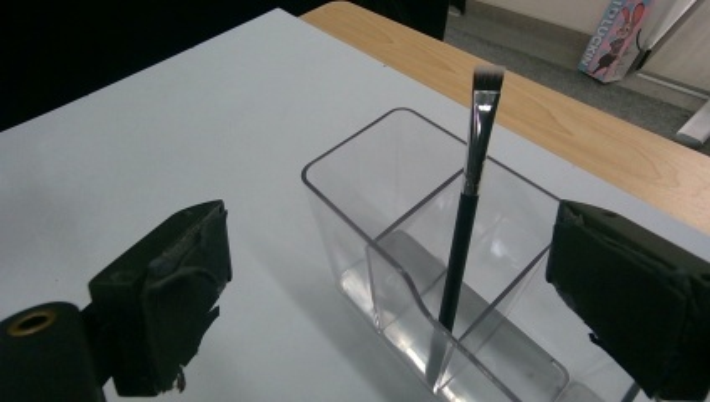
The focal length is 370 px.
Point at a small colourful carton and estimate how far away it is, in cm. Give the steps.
Pixel: (612, 51)
Edges: (599, 27), (639, 47)
Apparent span = √((639 − 599)² + (47 − 27)²) = 45 px
True span ≈ 15.1 cm
Distance = focal length × true span / apparent span = 370 × 15.1 / 45 = 124.2 cm
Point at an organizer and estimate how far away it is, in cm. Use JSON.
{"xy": [518, 355], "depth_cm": 19.2}
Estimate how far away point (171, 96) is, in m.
0.367
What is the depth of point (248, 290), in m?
0.229
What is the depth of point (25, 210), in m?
0.288
